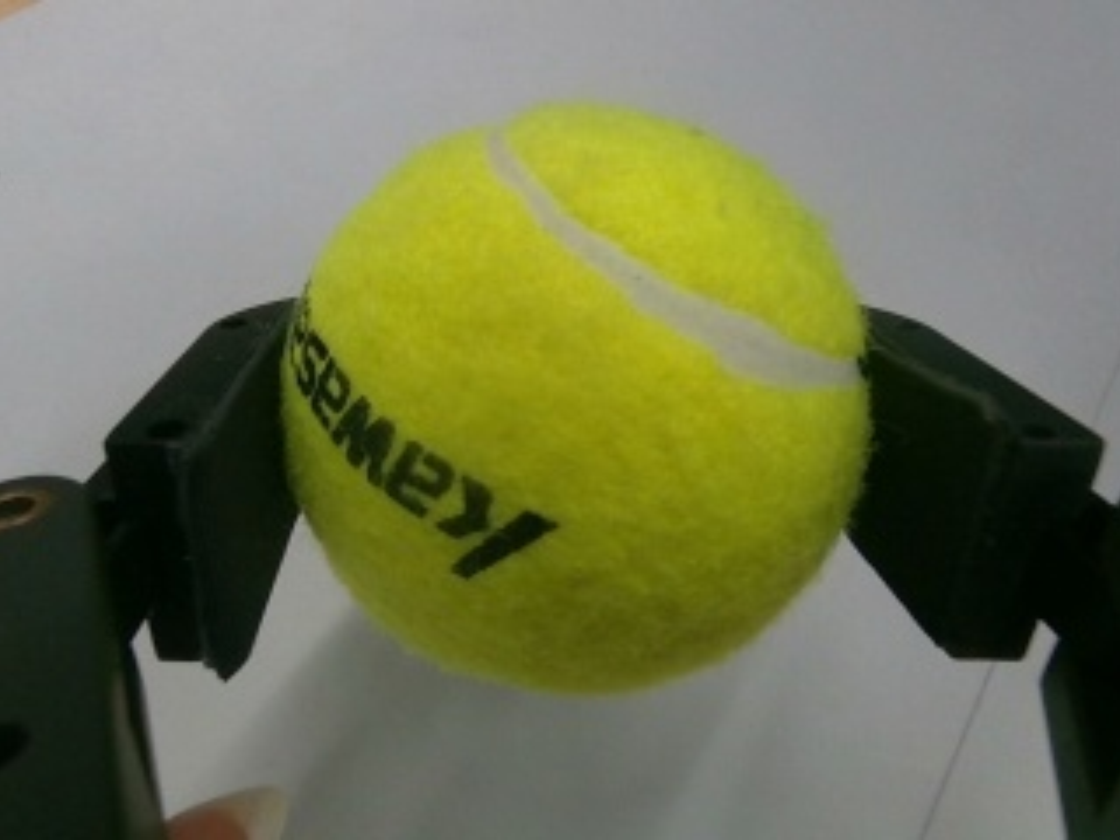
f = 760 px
the tennis ball grasp width	6.4 cm.
